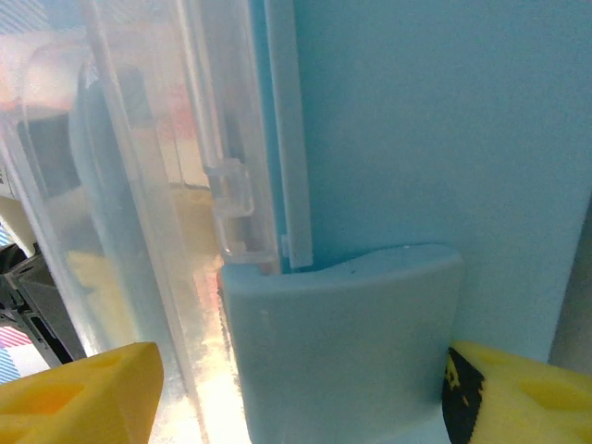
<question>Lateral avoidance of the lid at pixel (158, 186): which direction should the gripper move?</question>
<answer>right</answer>
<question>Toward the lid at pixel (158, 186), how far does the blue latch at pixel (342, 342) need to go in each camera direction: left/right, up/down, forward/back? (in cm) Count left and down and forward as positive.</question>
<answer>(4.3, -3.4, 1.1)</answer>
